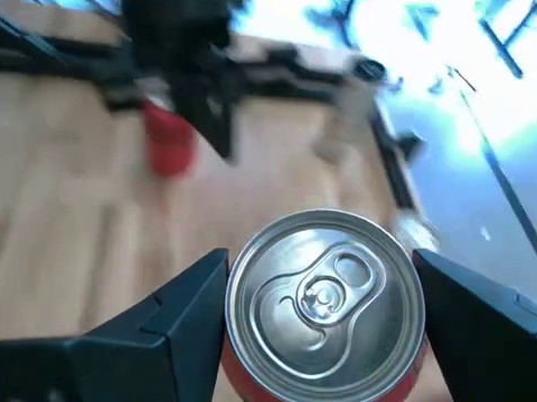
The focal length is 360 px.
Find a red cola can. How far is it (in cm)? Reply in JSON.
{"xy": [324, 344], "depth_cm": 9.1}
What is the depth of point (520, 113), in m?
2.527
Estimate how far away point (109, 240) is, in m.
0.425
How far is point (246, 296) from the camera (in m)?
0.095
